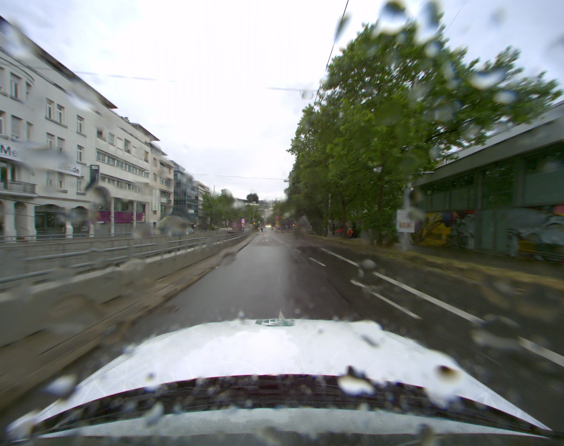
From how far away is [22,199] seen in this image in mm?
20569

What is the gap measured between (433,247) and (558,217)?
7.79 metres

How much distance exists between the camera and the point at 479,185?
15.4 meters

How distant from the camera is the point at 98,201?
37116mm

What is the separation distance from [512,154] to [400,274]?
10.2 metres

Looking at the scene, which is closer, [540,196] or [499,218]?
[540,196]

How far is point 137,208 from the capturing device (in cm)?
4278

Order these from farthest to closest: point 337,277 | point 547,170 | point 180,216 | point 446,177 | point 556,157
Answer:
1. point 180,216
2. point 446,177
3. point 556,157
4. point 547,170
5. point 337,277

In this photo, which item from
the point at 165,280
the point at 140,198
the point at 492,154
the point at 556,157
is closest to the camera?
the point at 165,280

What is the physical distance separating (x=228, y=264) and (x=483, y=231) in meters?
15.4

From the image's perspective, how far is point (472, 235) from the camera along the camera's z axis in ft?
51.6

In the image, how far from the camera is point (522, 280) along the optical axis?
5.98m

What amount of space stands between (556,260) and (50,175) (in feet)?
125

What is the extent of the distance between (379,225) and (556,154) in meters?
8.63

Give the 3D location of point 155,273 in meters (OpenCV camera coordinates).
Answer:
(-3.46, 1.35, 6.33)

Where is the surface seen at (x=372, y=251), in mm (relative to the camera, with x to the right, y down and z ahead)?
(5342, 1717, 14669)

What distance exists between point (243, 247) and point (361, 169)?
11436 millimetres

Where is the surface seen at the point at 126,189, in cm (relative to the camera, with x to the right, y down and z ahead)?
(-2508, -521, 3741)

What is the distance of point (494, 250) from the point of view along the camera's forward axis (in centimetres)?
1427

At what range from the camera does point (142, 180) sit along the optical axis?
4276 cm

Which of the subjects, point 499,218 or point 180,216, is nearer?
point 499,218

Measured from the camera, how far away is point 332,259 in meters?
12.4

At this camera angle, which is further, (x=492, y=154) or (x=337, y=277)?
(x=492, y=154)
